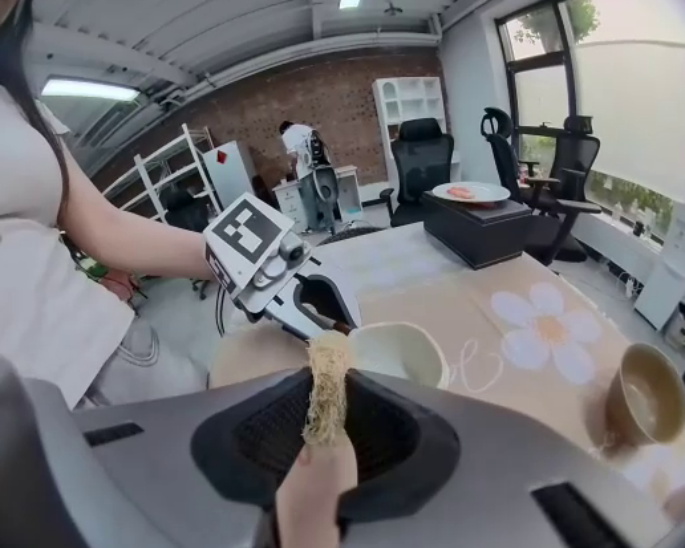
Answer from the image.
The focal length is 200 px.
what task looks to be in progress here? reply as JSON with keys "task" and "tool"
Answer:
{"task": "handling or cleaning a cup with a scrubbing brush", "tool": "brush with a tan fibrous head"}
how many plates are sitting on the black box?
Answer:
just one
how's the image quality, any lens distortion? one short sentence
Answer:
The view is bright but has strong wide-angle distortion, with straight lines bending towards the edges.
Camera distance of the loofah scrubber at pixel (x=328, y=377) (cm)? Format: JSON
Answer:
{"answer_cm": 9.9}
